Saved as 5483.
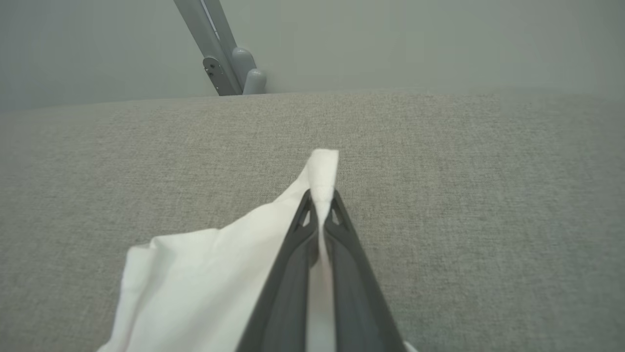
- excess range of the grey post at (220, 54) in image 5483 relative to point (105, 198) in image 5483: 0.32 meters.
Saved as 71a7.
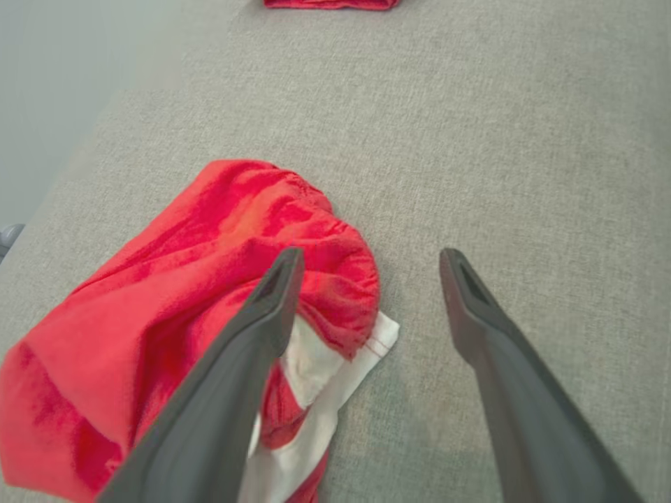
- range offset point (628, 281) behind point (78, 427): 0.04 meters.
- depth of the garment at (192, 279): 0.11 meters.
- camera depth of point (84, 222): 0.26 meters.
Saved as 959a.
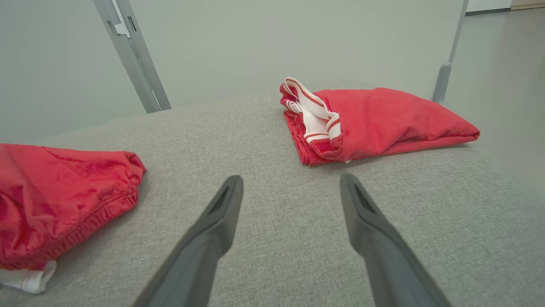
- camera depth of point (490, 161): 0.25 meters.
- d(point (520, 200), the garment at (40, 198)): 0.41 meters.
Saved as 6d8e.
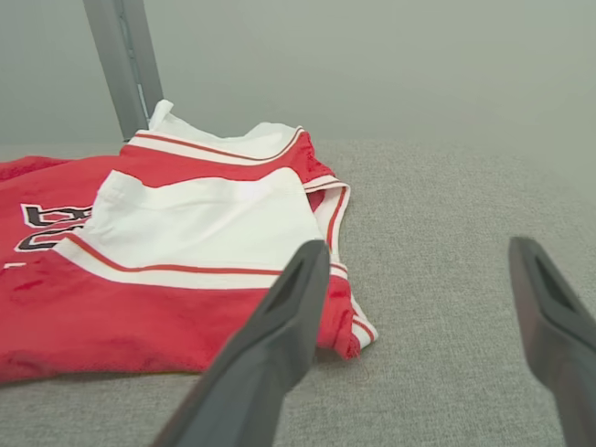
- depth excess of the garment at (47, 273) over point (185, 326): 0.04 meters.
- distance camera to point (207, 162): 0.39 meters.
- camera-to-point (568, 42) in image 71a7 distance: 0.21 meters.
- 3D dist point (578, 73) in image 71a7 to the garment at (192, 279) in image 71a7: 0.25 meters.
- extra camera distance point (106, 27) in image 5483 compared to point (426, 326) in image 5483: 0.32 meters.
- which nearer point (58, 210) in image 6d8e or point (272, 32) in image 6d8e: Point (58, 210) in image 6d8e.
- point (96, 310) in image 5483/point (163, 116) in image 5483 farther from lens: Point (163, 116) in image 5483.
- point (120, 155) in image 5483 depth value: 0.18 meters.
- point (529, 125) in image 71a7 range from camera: 0.19 meters.
